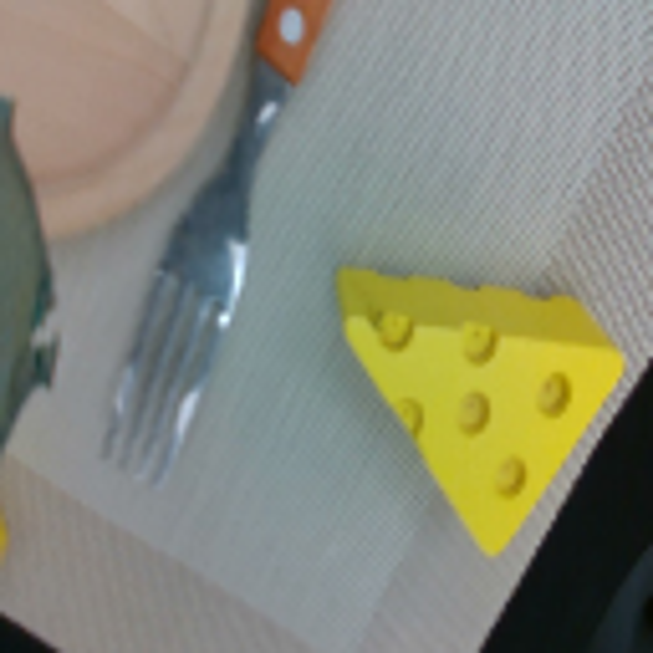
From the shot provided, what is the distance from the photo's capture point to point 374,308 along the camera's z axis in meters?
0.172

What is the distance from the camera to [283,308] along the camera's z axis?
0.191 meters

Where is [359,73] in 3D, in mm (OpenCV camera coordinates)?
(10, -55, 177)

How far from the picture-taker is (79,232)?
181 mm

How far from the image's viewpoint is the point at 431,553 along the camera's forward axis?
21.2 cm

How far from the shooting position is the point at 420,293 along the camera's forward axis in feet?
0.598

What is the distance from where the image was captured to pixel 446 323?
0.562ft

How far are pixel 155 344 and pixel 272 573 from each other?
0.071m

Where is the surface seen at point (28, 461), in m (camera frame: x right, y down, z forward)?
(-0.094, 0.031, 0.199)

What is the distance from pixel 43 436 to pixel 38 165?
6.4 cm

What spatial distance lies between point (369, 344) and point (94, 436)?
0.093 m

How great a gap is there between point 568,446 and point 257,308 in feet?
0.314

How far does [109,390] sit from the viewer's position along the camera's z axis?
19.5cm

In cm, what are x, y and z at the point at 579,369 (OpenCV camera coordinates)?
(7.0, 0.8, 17.3)

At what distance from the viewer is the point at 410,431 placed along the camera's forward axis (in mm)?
174

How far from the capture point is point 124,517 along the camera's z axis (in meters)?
0.204

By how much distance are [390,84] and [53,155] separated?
9.5 cm
